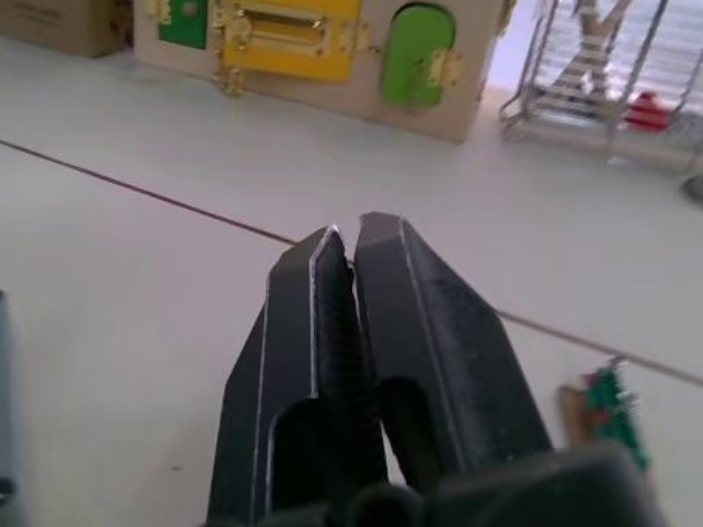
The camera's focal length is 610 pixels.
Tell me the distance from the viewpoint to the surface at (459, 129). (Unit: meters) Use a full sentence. In camera coordinates, the surface at (459, 129) has a depth of 0.459 m.
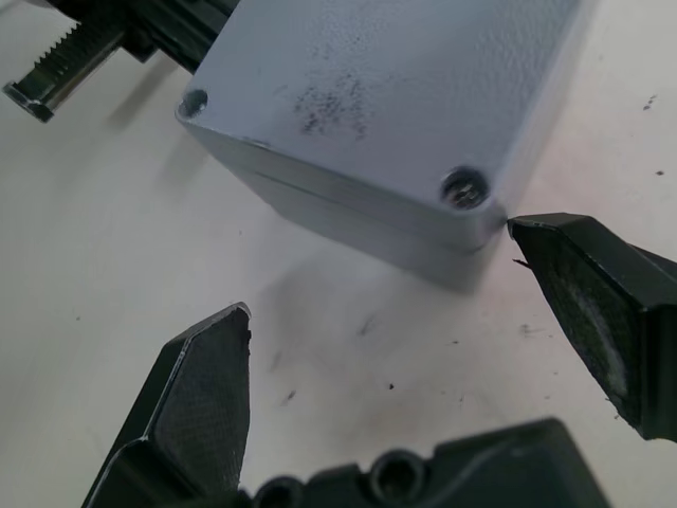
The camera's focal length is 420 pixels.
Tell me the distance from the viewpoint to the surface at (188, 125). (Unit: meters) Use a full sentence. In camera coordinates, the surface at (188, 125) has a depth of 0.096 m.
